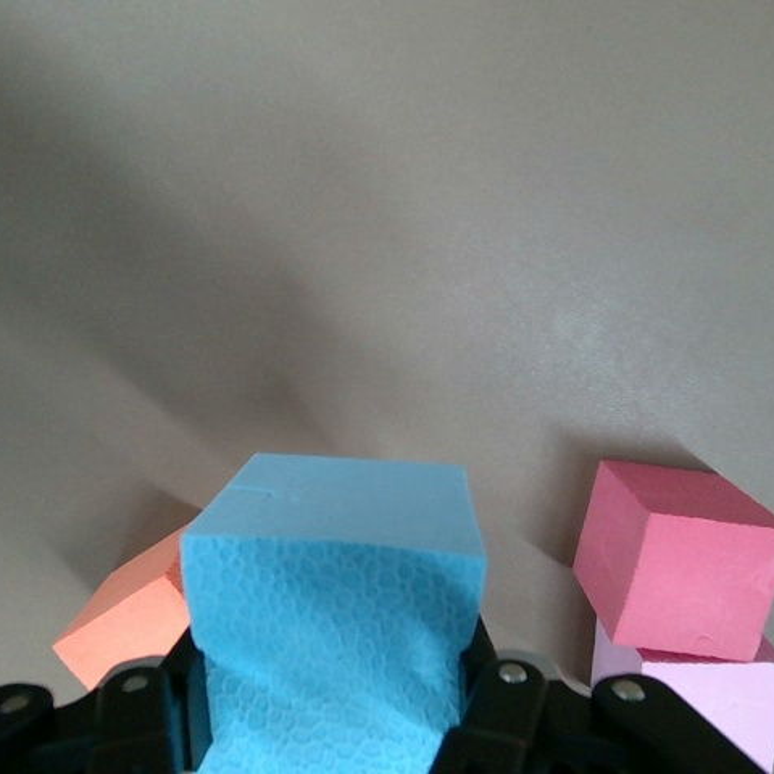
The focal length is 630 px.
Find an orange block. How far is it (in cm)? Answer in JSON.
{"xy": [136, 616], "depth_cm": 25.3}
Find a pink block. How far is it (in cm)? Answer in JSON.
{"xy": [684, 560], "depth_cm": 24.2}
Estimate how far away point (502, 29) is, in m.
0.250
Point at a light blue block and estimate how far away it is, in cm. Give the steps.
Position in the image: (336, 571)
Endpoints: (191, 614), (478, 614)
Apparent size = 478 - 191 = 287 px
Actual size ≈ 5.8 cm
Distance = focal length * actual size / apparent size = 630 * 5.8 / 287 = 12.7 cm
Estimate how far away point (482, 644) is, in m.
0.127
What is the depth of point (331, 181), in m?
0.265
